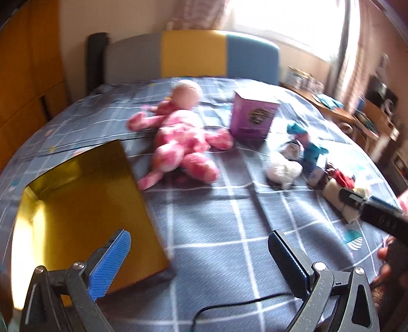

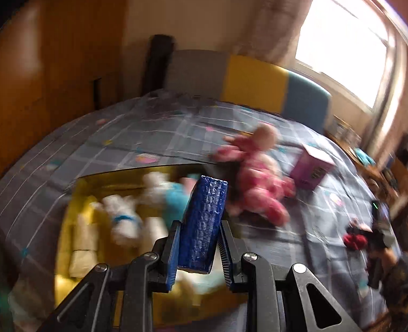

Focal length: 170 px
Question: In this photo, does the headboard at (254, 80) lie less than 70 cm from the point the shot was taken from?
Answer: No.

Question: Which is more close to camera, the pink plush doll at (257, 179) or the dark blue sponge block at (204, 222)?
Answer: dark blue sponge block

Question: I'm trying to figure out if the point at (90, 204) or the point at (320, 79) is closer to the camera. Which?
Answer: point at (90, 204)

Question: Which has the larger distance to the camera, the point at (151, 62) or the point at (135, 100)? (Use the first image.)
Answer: point at (151, 62)

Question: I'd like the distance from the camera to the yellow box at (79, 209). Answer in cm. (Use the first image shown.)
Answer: 23.4

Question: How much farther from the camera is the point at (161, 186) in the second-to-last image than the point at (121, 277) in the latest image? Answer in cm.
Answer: 22.5

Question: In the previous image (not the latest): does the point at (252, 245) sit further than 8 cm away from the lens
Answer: Yes.

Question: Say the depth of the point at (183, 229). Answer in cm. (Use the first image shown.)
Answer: 22.3

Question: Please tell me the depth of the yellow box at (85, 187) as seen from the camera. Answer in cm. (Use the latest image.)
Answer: 28.3

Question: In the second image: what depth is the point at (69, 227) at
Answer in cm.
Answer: 19.6

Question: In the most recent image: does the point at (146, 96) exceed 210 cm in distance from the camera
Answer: No.

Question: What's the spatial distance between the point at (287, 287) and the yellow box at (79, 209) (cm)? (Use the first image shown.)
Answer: 36.7

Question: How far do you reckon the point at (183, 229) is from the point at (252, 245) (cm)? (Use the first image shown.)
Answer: 10.3

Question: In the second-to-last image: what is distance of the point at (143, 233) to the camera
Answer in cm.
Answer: 21.5

